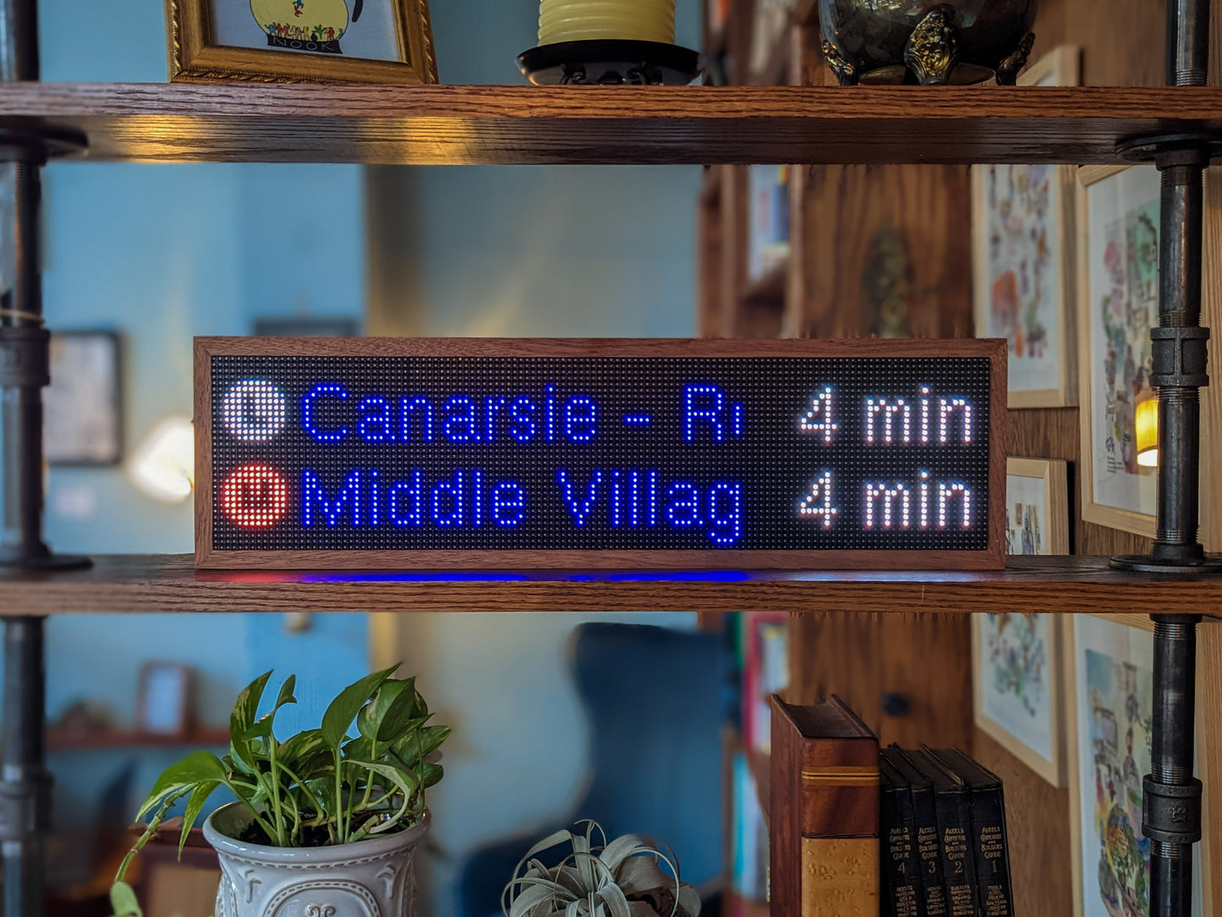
Relative to the camera, the black metal pipe support at pixel (1180, 356) sits at a depth of 31.6 in.
The estimated distance from the wooden frame around led sign at pixel (598, 350) to the point at (1098, 369) is 13.8 in.
From the viewpoint of this photo, the led matrix display sign at pixel (600, 455) is 32.2 in away.
From the lens, the point at (1098, 369) is about 39.2 in away.
The straight-line distance between the black metal pipe support at pixel (1180, 356) and the point at (949, 451) is 4.7 in.
The photo places the wooden frame around led sign at pixel (598, 350) at a depth of 32.1 in.
From where the picture was taken, the point at (949, 451) is about 32.3 in away.
